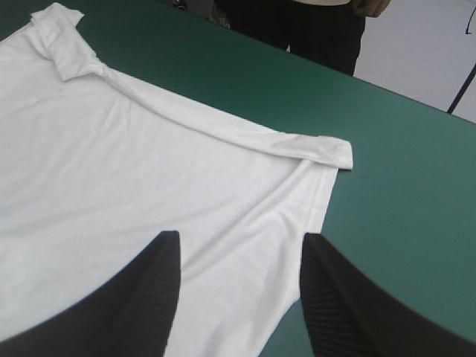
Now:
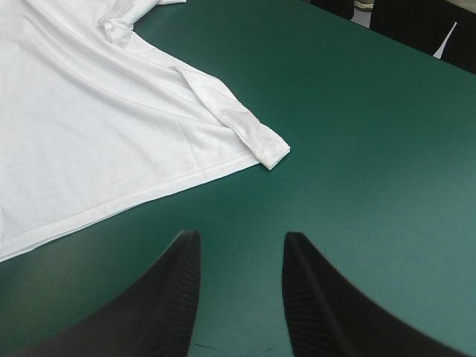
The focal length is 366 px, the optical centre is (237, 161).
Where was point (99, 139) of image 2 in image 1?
out of view
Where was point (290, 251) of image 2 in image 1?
on the gripper
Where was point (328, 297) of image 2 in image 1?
on the gripper
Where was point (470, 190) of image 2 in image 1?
[351, 186]
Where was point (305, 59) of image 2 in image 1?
[200, 77]
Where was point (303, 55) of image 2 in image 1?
[198, 73]
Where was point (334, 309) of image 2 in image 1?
on the gripper
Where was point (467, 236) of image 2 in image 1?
[350, 228]
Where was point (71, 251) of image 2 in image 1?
out of view
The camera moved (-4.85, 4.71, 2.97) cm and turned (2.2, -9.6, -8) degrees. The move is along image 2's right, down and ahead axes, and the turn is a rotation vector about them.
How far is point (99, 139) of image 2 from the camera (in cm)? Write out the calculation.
In image 1: out of view, so can't triangulate
Depth by eye ≈ 50.4 cm
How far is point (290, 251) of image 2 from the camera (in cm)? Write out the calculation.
In image 1: it moves with the camera, so can't triangulate
Depth by eye ≈ 10.6 cm
